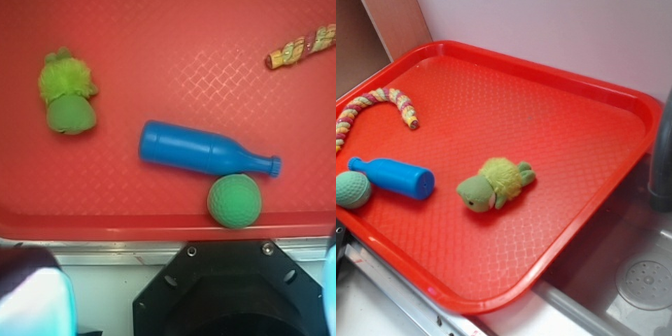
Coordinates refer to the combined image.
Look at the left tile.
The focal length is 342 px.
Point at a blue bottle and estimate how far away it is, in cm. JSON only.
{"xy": [204, 151], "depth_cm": 25.0}
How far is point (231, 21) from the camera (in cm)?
28.7
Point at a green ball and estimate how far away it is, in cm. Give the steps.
Location: (234, 200)
Edges: (207, 201), (262, 201)
Size in pixels = 262 - 207 = 55 px
Physical size ≈ 4.0 cm
Depth = focal length × physical size / size in pixels = 342 × 4.0 / 55 = 24.9 cm
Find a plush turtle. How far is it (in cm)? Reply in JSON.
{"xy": [67, 93], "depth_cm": 25.3}
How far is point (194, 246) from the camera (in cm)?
25.7
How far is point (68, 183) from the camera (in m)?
0.277
